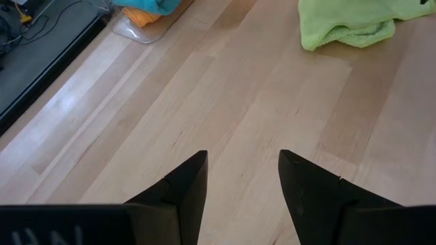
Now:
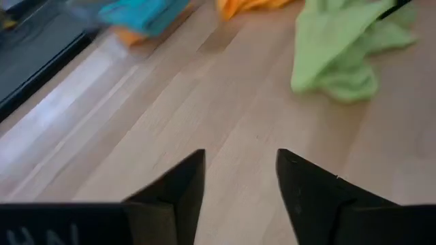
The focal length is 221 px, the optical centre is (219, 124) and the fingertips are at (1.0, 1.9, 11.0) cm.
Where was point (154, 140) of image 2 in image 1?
[170, 122]
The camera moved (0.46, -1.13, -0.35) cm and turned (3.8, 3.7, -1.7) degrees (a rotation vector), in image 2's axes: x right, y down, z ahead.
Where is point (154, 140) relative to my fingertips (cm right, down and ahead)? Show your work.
Match in image 1: (170, 122)
Lens distortion: small
Without the rotation = (170, 122) rotated by (-3.8, -3.7, 1.7) degrees = (155, 135)
Parallax in y = 135 − 140 = -5 px, too small to triangulate
Depth by eye ≈ 31.5 cm
Right of the camera = (x − centre x) × depth / focal length = (154 − 219) × 31.5 / 221 = -9.3 cm
Down from the camera = (y − centre y) × depth / focal length = (140 − 124) × 31.5 / 221 = 2.3 cm
From the fingertips = (right, down, depth) − fingertips = (-9.3, 2.3, 31.5) − (1.0, 1.9, 11.0) = (-10.3, 0.4, 20.5) cm
Between the fingers? no
